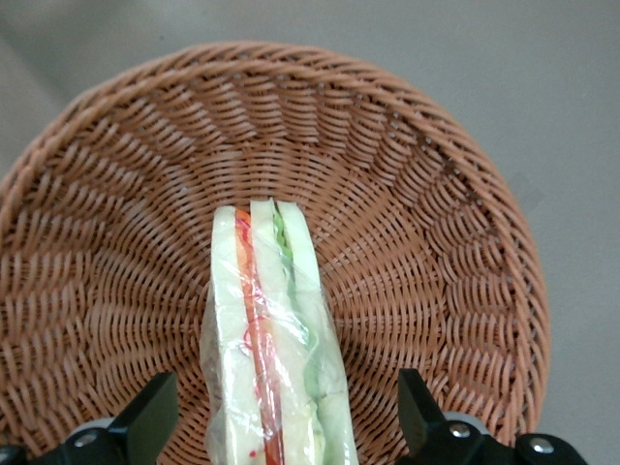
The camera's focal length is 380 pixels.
[request] How far off is the surface at 572,120 from whoever took this picture? Use a full sentence.
[reply] In this image, the depth of the surface at 572,120 is roughly 24.4 cm.
[request] Which would the camera see as farther away: the surface at 118,437 or the surface at 527,389? Use a full sentence.
[reply] Of the surface at 118,437 and the surface at 527,389, the one farther from the camera is the surface at 527,389.
[request] Depth order question: does the surface at 553,32 come after the surface at 58,241 going away from the camera?
[reply] yep
[request] I want to know how far the surface at 433,157 is from the camera. Use a full sentence.
[reply] From where the picture was taken, the surface at 433,157 is about 19.3 cm away.
[request] What distance separates the surface at 448,192 from the camera? Use a full sentence.
[reply] The surface at 448,192 lies at roughly 20.1 cm from the camera.
